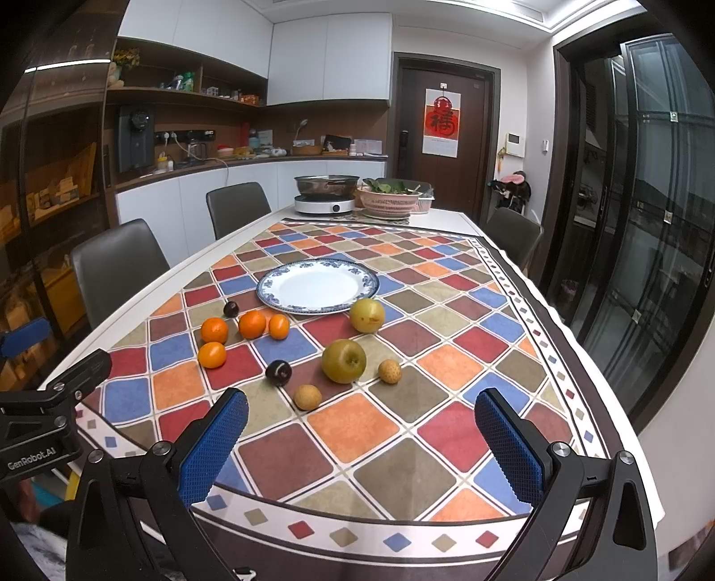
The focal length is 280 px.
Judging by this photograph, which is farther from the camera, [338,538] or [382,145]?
[382,145]

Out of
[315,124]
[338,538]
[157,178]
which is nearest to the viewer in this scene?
[338,538]

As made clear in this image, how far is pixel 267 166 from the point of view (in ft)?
5.983

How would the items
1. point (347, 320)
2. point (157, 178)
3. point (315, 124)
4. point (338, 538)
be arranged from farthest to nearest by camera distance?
point (315, 124) > point (157, 178) > point (347, 320) > point (338, 538)

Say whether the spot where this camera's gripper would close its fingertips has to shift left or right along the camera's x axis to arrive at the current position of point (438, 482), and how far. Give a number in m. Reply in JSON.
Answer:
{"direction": "right", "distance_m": 0.065}

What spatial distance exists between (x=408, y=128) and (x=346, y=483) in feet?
8.782

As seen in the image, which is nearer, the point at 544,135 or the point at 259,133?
the point at 544,135

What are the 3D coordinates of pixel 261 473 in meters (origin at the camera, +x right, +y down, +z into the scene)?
(-0.087, 0.143, 0.197)

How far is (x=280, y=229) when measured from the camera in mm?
838

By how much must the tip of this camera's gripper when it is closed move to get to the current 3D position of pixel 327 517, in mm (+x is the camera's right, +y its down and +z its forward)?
(-28, 126, 39)

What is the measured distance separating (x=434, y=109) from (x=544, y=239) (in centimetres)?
151.9

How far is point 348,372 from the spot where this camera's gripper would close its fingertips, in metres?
0.155

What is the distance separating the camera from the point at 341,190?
38.27 inches

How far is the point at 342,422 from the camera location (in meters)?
0.255

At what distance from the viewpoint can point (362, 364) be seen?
0.292 metres

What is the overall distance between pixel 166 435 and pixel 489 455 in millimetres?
325

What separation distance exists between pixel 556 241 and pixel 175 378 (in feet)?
7.588

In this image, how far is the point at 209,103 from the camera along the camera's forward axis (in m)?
1.313

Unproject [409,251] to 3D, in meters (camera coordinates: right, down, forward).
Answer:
(0.122, -0.144, 0.689)

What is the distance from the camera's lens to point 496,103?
1.718 meters

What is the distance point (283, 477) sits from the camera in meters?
0.196

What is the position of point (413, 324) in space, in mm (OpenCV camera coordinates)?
(77, 24, 411)

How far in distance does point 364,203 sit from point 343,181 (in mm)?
115

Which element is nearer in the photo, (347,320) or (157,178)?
(347,320)

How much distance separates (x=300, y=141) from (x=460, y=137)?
1468mm

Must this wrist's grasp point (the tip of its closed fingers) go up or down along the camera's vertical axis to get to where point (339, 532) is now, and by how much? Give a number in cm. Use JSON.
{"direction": "down", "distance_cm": 13.4}

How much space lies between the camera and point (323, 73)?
1566mm
